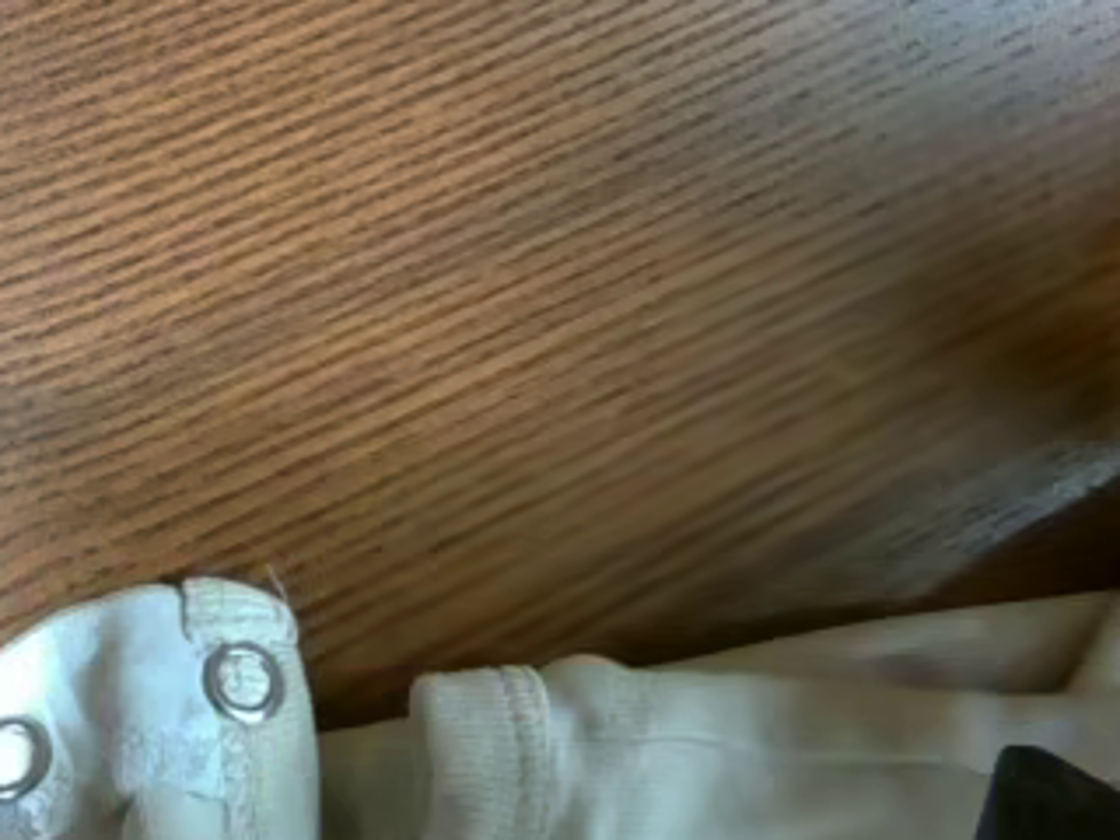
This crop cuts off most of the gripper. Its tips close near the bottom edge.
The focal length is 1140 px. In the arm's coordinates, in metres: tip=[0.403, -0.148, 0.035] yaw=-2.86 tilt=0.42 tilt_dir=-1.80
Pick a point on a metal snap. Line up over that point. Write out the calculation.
Metal snap: at (246, 684)
Spot straight below the gripper: (353, 642)
Gap right in the picture ≈ -0.013 m
Gap up in the picture ≈ -0.001 m
Picture right, in the arm's axes = (cos(yaw), sin(yaw)) = (cos(-2.86), sin(-2.86)) = (-0.961, -0.278)
Picture up, in the arm's axes = (-sin(yaw), cos(yaw)) = (0.278, -0.961)
Move = gap right × picture right + gap up × picture up = -0.013 × (-0.961, -0.278) + (-0.001) × (0.278, -0.961) = (0.012, 0.005) m
New position = tip + move = (0.403, -0.148) + (0.012, 0.005) = (0.415, -0.143) m
Length of the move = √(0.012² + 0.005²) = 0.013 m
Lined up before the move (within 0.02 m)? 0.013 < 0.02, so yes
